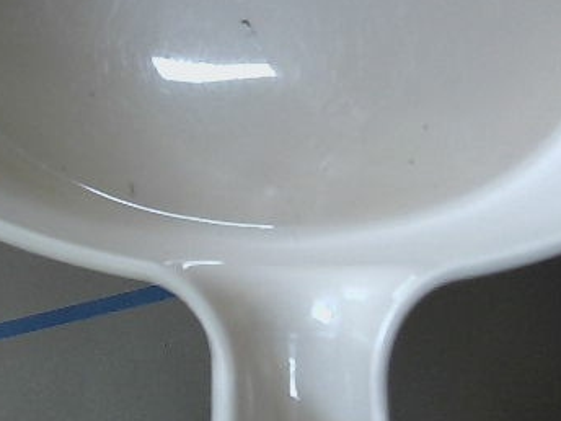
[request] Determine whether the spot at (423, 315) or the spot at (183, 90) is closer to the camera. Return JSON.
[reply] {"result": "spot at (183, 90)"}
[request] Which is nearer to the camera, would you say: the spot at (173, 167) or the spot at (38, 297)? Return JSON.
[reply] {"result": "spot at (173, 167)"}
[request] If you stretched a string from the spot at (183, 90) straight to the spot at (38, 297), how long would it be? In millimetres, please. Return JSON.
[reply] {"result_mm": 287}
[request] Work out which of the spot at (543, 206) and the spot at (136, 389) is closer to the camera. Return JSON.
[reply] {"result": "spot at (543, 206)"}
